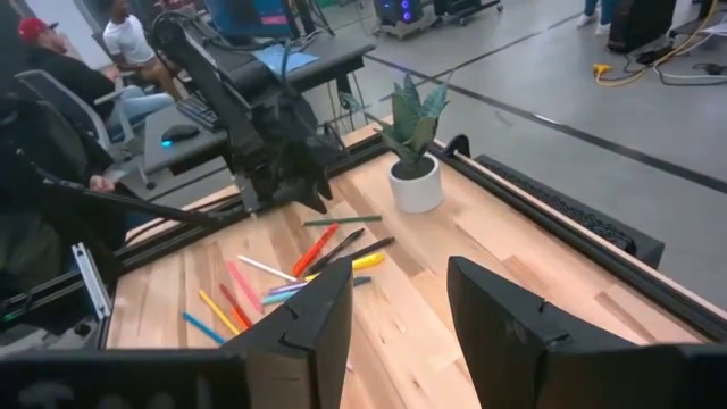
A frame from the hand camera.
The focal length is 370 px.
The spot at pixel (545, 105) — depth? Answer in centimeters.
266.5 cm
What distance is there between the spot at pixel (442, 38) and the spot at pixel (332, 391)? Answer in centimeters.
507.8 cm
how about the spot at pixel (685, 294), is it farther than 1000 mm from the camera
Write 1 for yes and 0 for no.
0
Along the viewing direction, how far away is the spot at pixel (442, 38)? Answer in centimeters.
457.5 cm
